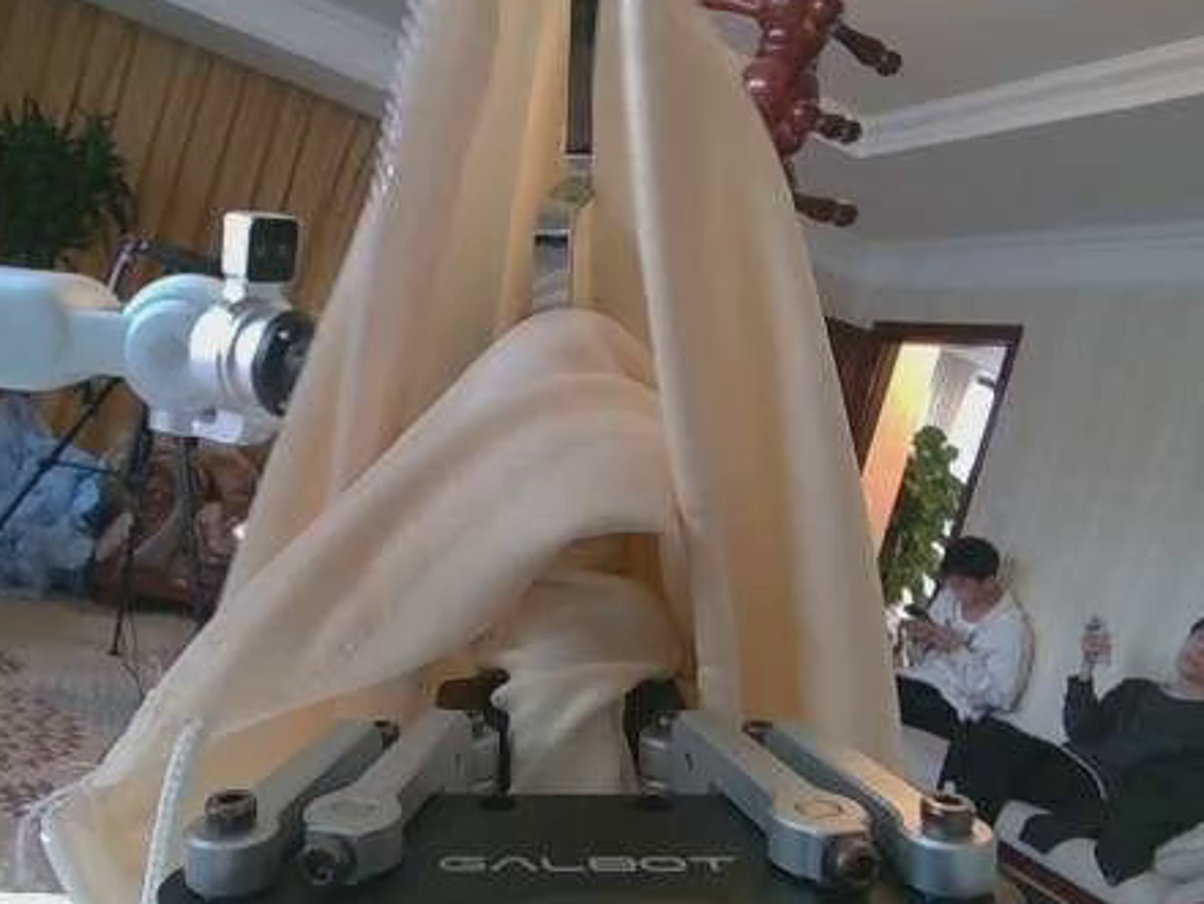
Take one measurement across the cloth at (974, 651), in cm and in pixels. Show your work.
Physical size ≈ 44.3 cm
Endpoints: (951, 706), (997, 601)
Size in pixels = √((997 − 951)² + (706 − 601)²) = 115 px
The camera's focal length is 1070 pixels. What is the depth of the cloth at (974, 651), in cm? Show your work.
Depth = focal length × physical size / size in pixels = 1070 × 44.3 / 115 = 412.2 cm
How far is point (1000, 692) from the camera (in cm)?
404.1
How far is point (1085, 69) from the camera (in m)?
3.262
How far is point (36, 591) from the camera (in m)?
3.582
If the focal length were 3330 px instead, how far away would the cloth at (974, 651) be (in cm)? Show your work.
Depth = focal length × physical size / size in pixels = 3330 × 44.3 / 115 = 1282.8 cm
